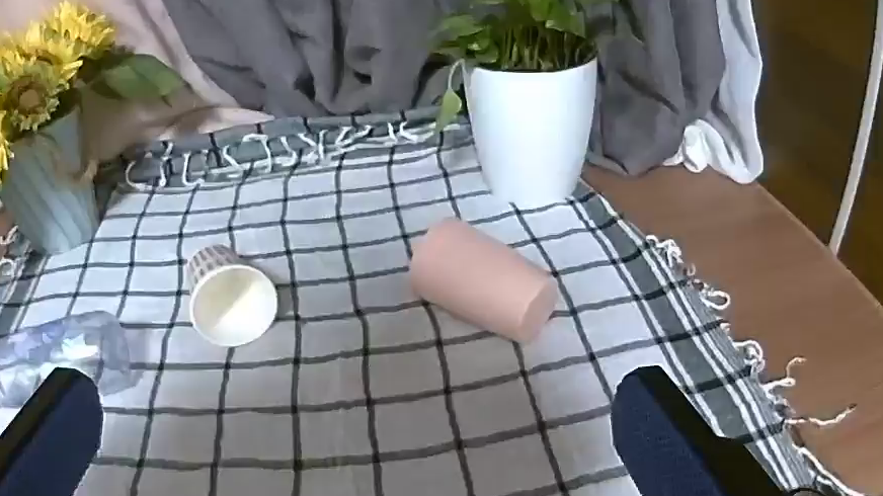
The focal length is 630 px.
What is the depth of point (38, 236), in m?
0.672
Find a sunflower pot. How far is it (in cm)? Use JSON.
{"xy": [51, 198], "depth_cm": 64.7}
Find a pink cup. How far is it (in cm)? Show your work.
Location: (461, 272)
Edge pixels: (415, 244), (547, 319)
Apparent span = √((547 - 415)² + (319 - 244)²) = 152 px
True span ≈ 12.1 cm
Depth = focal length · true span / apparent span = 630 · 12.1 / 152 = 50.2 cm
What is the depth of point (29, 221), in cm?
65.6
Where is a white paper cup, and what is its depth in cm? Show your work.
Location: (231, 295)
Edge pixels: (190, 297), (276, 292)
Apparent span = √((276 - 190)² + (297 - 292)²) = 86 px
True span ≈ 7.2 cm
Depth = focal length · true span / apparent span = 630 · 7.2 / 86 = 52.7 cm
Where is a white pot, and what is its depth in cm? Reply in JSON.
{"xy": [529, 121], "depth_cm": 58.0}
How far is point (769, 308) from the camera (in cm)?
44.7
